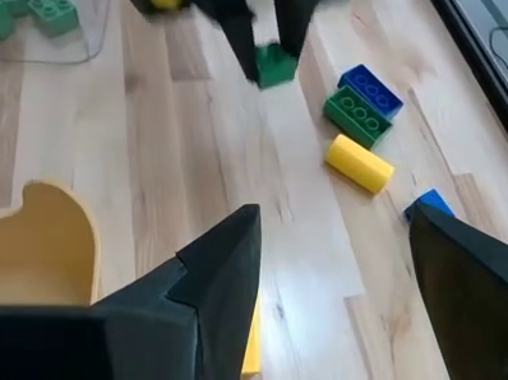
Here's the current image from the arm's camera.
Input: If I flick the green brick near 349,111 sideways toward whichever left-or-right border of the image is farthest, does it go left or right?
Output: Left.
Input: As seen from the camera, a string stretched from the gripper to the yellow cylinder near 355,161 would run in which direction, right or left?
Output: Right.
